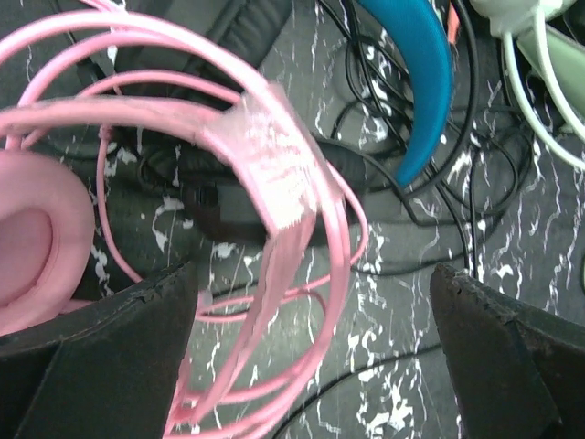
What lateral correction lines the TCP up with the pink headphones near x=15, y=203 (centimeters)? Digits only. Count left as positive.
12.8
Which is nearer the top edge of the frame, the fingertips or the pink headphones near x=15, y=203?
the pink headphones near x=15, y=203
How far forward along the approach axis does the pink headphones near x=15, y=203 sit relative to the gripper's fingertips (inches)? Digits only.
1.2
